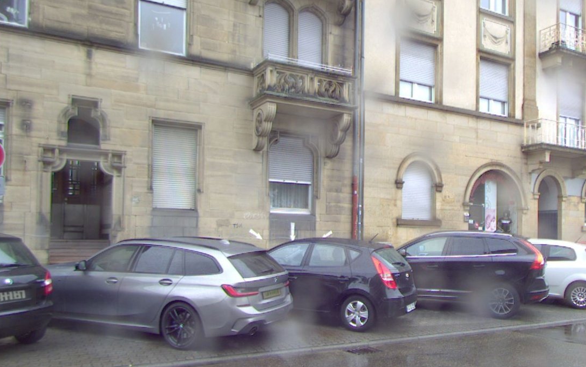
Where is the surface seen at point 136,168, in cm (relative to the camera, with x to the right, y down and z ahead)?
(-374, -33, 1336)

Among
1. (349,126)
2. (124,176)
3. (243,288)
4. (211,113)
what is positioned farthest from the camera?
(349,126)

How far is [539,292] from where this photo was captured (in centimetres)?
1000

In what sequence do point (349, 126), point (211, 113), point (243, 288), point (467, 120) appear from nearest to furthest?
point (243, 288) → point (211, 113) → point (349, 126) → point (467, 120)

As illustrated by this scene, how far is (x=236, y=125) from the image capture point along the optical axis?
571 inches

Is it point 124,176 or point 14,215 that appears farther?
point 124,176

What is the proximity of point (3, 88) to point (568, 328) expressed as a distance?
13.5 m

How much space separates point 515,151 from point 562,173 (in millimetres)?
2882

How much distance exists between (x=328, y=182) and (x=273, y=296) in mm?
8072

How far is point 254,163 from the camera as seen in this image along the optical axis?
14663 mm

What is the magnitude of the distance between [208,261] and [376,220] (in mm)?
9540

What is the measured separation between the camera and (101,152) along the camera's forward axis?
43.2 ft

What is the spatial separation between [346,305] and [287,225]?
6331mm

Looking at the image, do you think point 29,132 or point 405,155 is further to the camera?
point 405,155

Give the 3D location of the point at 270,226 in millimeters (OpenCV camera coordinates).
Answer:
(-616, 1141, 14736)

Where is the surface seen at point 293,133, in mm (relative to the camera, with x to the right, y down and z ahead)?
(32, -1369, 15436)

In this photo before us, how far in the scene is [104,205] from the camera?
51.5 feet

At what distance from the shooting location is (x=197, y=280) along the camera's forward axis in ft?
24.2

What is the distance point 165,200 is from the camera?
1381 cm

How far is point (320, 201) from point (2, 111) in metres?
7.99

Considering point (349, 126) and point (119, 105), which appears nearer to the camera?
point (119, 105)

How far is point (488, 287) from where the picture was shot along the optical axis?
1028cm

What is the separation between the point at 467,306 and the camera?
11.1 m
